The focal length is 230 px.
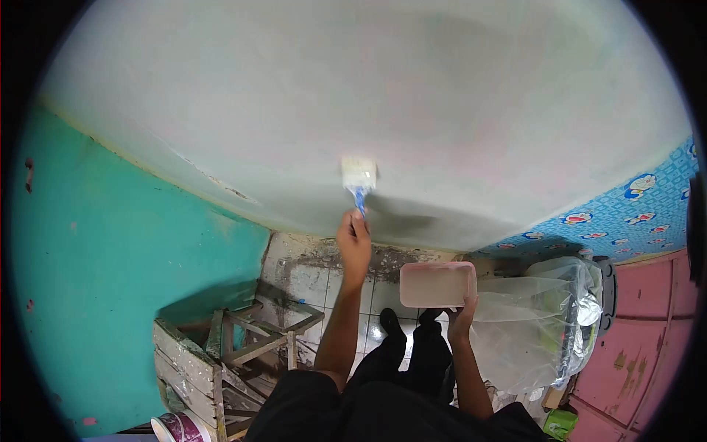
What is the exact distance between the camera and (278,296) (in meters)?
1.510

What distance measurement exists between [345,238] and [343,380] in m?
0.318

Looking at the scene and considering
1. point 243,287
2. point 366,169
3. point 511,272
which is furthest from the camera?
point 243,287

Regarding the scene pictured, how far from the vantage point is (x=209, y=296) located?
3.378 feet

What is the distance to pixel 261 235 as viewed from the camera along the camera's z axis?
148.0 centimetres

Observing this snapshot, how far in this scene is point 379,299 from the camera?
1400mm

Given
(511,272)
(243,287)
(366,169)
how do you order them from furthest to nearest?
(243,287)
(511,272)
(366,169)

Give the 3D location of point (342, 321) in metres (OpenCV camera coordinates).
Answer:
(-0.032, 0.184, 0.426)

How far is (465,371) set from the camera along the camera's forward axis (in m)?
0.396

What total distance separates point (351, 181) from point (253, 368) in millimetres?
1879

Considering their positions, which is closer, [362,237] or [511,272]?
[362,237]

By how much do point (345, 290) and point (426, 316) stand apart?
1.037 m

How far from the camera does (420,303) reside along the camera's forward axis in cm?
50.4

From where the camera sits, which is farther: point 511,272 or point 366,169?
point 511,272

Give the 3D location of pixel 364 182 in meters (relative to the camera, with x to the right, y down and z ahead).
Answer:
(0.012, -0.088, 0.419)

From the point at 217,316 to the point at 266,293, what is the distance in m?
0.590

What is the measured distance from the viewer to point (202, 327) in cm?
92.7

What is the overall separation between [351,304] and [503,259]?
1179 millimetres

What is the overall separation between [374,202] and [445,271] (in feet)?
0.933

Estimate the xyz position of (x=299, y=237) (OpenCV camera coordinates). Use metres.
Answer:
(-0.421, 0.056, 1.569)

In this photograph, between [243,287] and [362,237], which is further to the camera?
[243,287]

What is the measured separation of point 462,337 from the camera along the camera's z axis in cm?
43.5

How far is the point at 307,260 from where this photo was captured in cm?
153.4
